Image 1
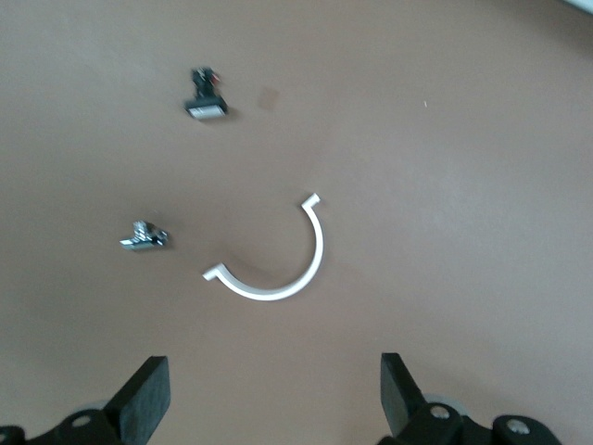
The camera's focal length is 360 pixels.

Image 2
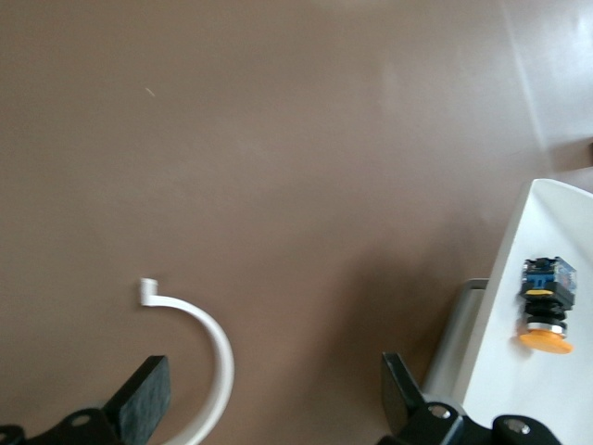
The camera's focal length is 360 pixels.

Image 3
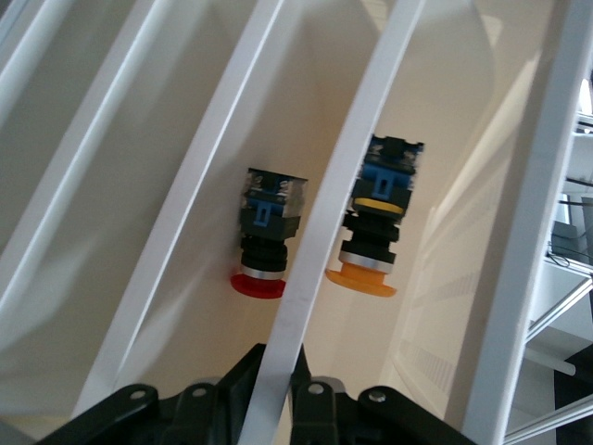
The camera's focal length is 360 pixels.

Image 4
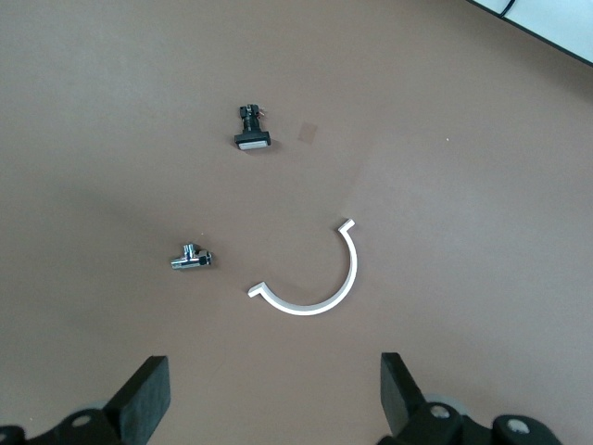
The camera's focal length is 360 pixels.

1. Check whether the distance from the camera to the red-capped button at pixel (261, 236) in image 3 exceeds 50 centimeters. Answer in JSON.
{"estimate": false}
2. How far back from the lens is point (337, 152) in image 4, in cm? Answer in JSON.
{"estimate_cm": 54.9}
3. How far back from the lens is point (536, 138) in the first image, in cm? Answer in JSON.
{"estimate_cm": 49.0}
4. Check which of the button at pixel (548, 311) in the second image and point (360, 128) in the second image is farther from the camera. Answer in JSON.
{"estimate": "point (360, 128) in the second image"}
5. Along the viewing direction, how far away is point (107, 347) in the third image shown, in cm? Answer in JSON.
{"estimate_cm": 13.4}
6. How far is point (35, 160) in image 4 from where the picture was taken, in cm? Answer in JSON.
{"estimate_cm": 54.4}
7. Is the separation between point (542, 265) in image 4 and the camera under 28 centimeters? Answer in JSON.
{"estimate": false}
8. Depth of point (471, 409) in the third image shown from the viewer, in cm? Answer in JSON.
{"estimate_cm": 11.3}
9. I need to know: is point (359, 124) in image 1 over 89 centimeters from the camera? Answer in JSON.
{"estimate": false}
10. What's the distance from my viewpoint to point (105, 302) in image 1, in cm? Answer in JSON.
{"estimate_cm": 53.1}
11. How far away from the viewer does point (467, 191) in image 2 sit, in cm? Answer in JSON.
{"estimate_cm": 64.1}
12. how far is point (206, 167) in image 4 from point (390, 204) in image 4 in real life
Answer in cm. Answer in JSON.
{"estimate_cm": 28.8}
